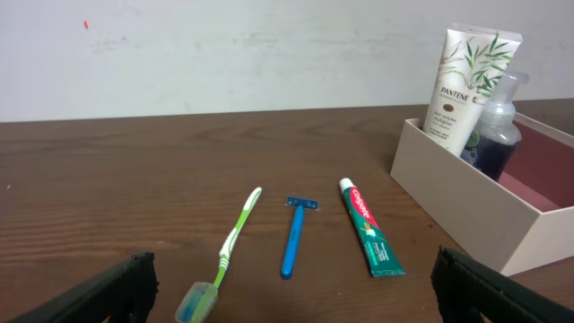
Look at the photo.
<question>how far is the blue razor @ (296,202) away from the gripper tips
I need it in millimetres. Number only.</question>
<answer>271</answer>
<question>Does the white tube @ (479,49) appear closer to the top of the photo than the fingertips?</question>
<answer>yes</answer>
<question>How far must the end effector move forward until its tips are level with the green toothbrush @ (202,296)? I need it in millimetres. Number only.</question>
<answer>102</answer>
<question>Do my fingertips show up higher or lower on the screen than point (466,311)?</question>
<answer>higher</answer>
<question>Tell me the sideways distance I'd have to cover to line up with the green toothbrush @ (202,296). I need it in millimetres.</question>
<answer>left: 75</answer>
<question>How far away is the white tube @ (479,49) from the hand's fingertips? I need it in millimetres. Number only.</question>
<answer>313</answer>
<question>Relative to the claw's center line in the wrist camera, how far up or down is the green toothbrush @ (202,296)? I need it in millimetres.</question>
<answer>down: 142</answer>
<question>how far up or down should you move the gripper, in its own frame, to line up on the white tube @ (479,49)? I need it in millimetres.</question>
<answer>up: 46</answer>
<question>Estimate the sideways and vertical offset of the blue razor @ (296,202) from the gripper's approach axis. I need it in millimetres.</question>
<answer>right: 9 and down: 134</answer>
